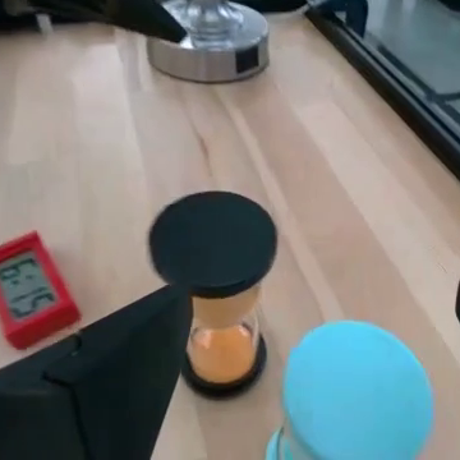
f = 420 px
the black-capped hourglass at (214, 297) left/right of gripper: left
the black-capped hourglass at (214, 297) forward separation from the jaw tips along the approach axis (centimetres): 2.9
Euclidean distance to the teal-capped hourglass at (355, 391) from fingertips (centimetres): 3.1
